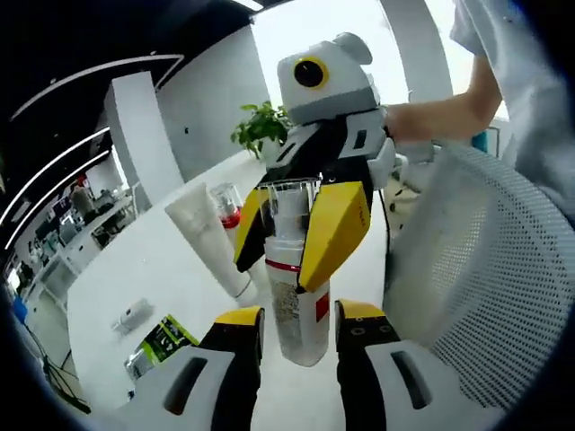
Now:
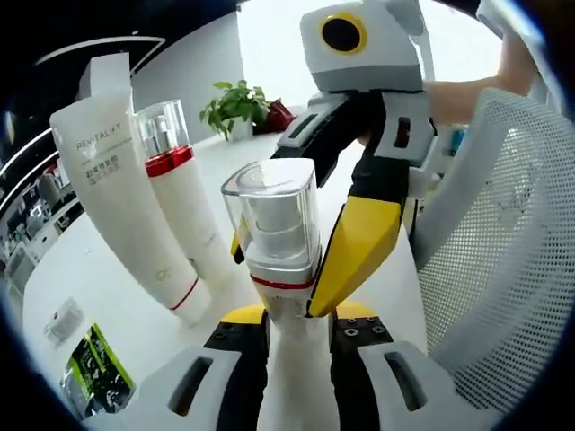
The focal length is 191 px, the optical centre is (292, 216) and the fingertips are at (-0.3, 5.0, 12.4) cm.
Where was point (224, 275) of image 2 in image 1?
[264, 276]
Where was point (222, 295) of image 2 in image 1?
[263, 290]
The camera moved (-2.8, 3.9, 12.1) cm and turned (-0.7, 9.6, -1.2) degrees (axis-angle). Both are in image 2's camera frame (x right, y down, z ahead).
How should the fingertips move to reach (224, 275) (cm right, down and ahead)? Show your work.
Same point in image 1: (264, 276)
Lens distortion: small
Without the rotation = (264, 276) rotated by (0.7, -9.6, 1.2) degrees = (229, 275)
Parallax in x = 229 − 224 = 5 px, too small to triangulate
Depth ≈ 17.0 cm
Right of the camera ≈ -6.6 cm
Down from the camera ≈ 5.7 cm
From the fingertips = (right, down, depth) − fingertips = (-6.6, 5.7, 17.0) − (-0.3, 5.0, 12.4) = (-6.3, 0.7, 4.6) cm
Is that point where the fingertips would close? no
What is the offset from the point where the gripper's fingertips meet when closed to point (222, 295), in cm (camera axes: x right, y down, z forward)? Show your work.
Same point in image 1: (263, 290)
Lens distortion: too large to triangulate
Depth ≈ 15.9 cm
Right of the camera ≈ -6.5 cm
Down from the camera ≈ 7.4 cm
From the fingertips = (right, down, depth) − fingertips = (-6.5, 7.4, 15.9) − (-0.3, 5.0, 12.4) = (-6.2, 2.4, 3.5) cm
Is that point where the fingertips would close? no
